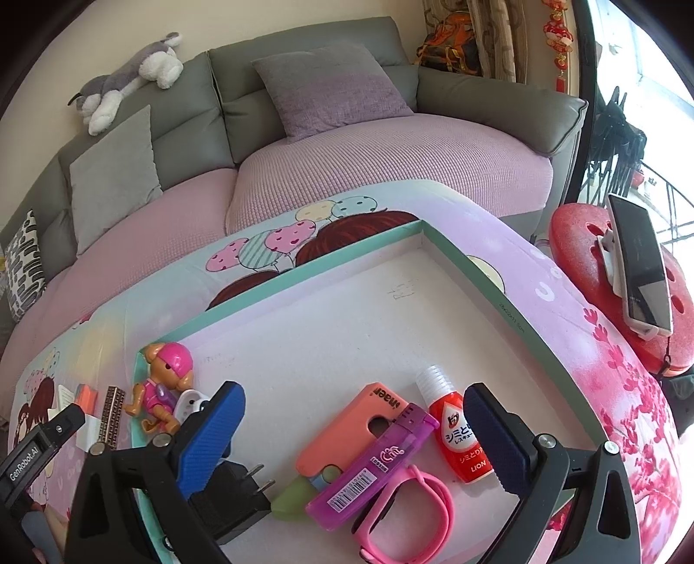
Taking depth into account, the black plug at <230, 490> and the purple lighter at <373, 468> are 83 millimetres apart.
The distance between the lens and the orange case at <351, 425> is 135 millimetres.
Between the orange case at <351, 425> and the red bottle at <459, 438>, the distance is 59 millimetres.
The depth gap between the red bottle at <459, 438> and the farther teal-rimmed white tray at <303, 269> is 87 millimetres.
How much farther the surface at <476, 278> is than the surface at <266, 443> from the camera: 28 millimetres.
